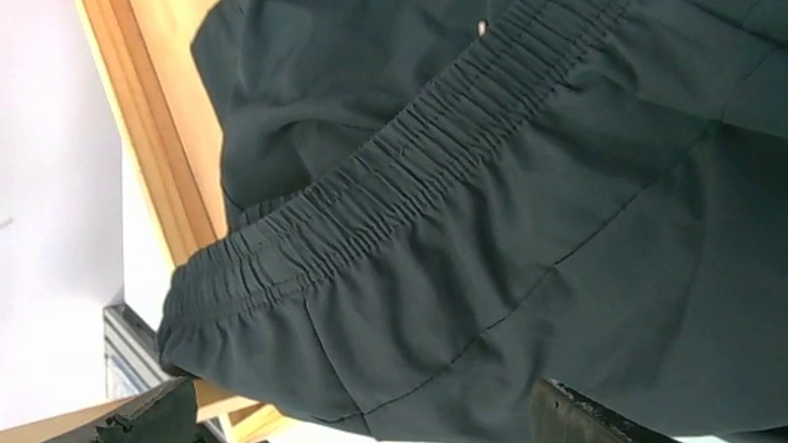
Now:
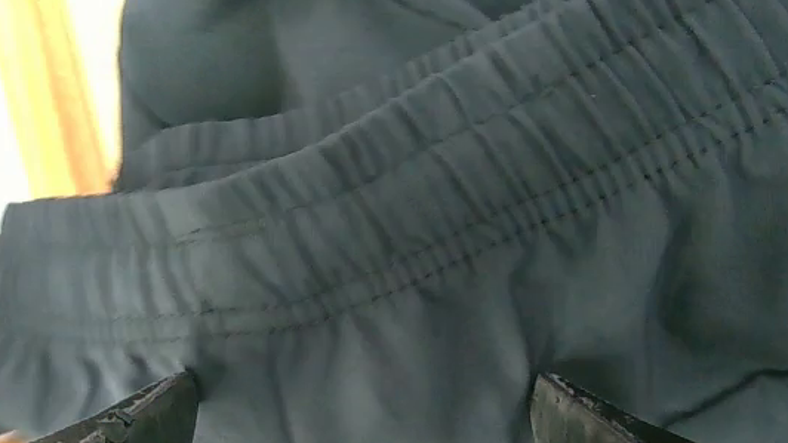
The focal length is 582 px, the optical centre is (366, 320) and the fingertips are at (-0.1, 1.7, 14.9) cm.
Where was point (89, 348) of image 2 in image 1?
[220, 321]
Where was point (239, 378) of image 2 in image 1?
[293, 315]
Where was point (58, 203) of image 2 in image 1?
[203, 251]
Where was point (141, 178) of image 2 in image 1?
[236, 227]
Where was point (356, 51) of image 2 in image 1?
[332, 151]
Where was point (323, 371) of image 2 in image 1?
[331, 303]
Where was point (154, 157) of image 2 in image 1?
[244, 224]
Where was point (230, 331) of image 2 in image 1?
[283, 293]
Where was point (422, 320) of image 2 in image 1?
[371, 268]
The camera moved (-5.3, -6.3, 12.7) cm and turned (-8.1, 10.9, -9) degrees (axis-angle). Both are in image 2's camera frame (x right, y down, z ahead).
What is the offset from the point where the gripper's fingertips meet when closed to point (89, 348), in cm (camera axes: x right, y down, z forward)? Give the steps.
Same point in image 1: (220, 321)
Lens distortion: small
Without the rotation = (220, 321) rotated by (8.1, -10.9, 9) degrees = (101, 201)
Shift in y = 201 - 348 = -147 px
Pixels from centre = 201 - 320 = -119 px
Depth = (focal length * move down - pixels from centre * move ahead) / shift = (582 * (-6.3) - (-119) * 12.7) / (-147) = (-3666.6 - (-1511.3)) / (-147) = -2155.3 / (-147) = 14.7 cm
Right of the camera = (x - centre x) * depth / focal length = (89 - 366) * 14.7 / 582 = -7.0 cm
Down from the camera = (y - centre y) * depth / focal length = (348 - 320) * 14.7 / 582 = 0.7 cm
Offset = (right, down, depth) - fingertips = (-7.0, 0.7, 14.7) - (-0.1, 1.7, 14.9) = (-6.9, -1.0, -0.2) cm
Between the fingers? no
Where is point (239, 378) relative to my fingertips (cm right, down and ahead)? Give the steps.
Same point in image 1: (293, 315)
Lens distortion: small
Without the rotation = (293, 315) rotated by (8.1, -10.9, 9) degrees = (183, 209)
Shift in y = 209 - 378 = -169 px
Pixels from centre = 209 - 320 = -111 px
Depth = (focal length * move down - pixels from centre * move ahead) / shift = (582 * (-6.3) - (-111) * 12.7) / (-169) = (-3666.6 - (-1409.7)) / (-169) = -2256.9 / (-169) = 13.4 cm
Right of the camera = (x - centre x) * depth / focal length = (239 - 366) * 13.4 / 582 = -2.9 cm
Down from the camera = (y - centre y) * depth / focal length = (378 - 320) * 13.4 / 582 = 1.3 cm
Offset = (right, down, depth) - fingertips = (-2.9, 1.3, 13.4) - (-0.1, 1.7, 14.9) = (-2.8, -0.4, -1.5) cm
Between the fingers? maybe
